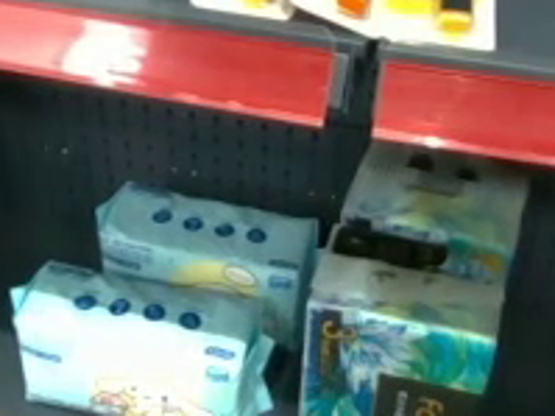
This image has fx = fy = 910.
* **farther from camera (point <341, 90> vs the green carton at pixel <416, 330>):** the green carton at pixel <416, 330>
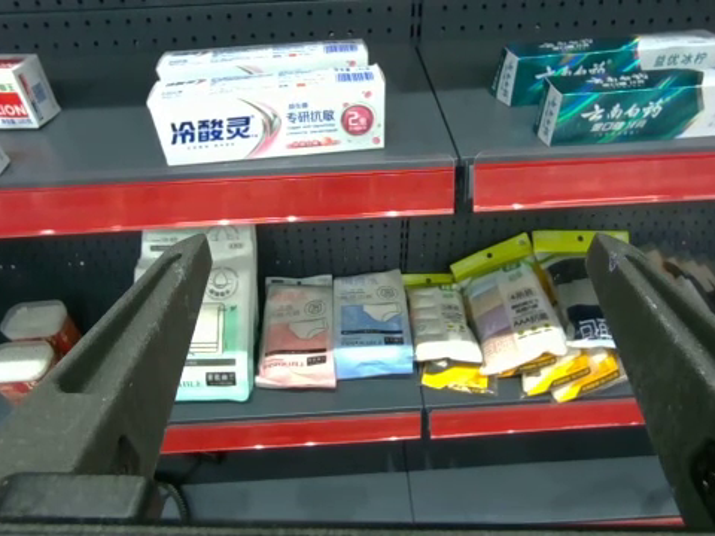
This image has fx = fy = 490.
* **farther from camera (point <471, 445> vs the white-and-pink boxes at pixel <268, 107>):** point <471, 445>
